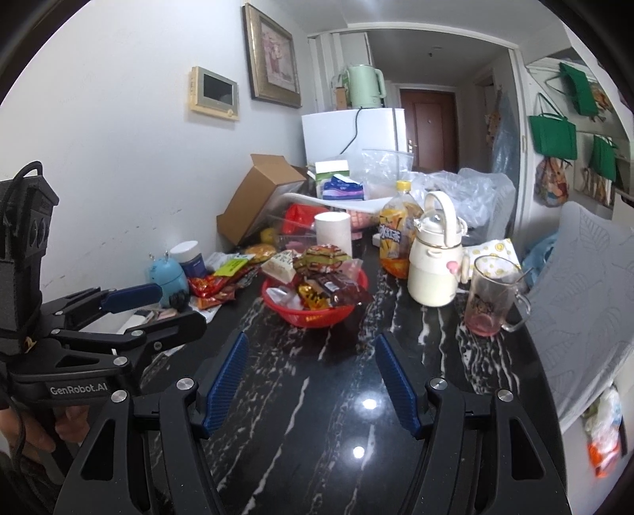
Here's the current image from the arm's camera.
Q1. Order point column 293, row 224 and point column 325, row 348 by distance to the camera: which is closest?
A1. Should be point column 325, row 348.

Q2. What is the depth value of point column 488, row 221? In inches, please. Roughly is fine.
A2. It's roughly 22 inches from the lens.

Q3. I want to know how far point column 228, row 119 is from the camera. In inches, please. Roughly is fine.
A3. Looks like 26 inches.

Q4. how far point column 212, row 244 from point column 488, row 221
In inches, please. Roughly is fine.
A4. About 32 inches, straight-line.

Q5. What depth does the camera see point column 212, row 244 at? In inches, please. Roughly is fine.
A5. 27 inches, roughly.

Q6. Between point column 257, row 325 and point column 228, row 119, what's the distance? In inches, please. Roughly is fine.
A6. About 27 inches, straight-line.

